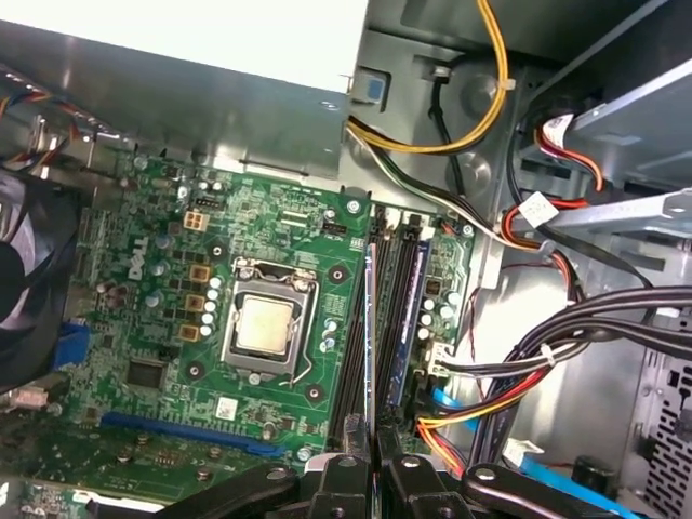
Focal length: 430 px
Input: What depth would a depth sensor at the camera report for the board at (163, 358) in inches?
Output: 10.1
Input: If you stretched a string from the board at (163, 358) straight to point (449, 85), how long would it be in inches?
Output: 9.8
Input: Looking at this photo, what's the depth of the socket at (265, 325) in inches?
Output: 10.2
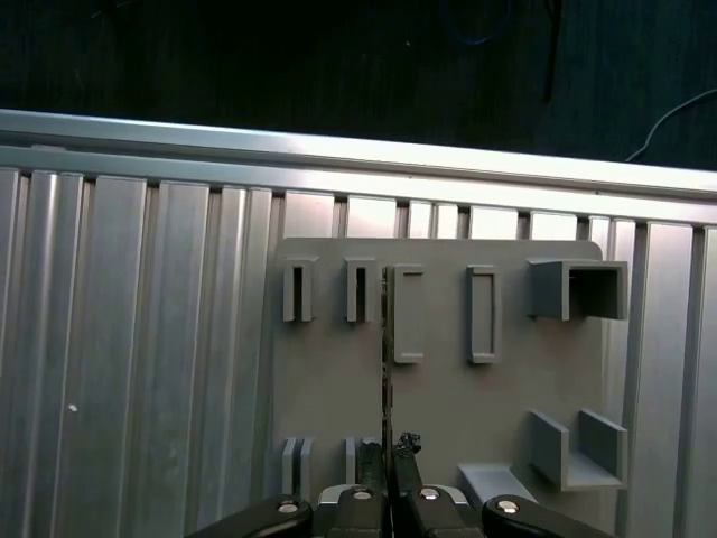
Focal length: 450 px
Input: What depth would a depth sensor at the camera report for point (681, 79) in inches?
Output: 45.9
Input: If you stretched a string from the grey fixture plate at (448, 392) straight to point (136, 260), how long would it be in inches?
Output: 8.3
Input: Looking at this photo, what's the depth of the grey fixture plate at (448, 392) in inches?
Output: 10.9
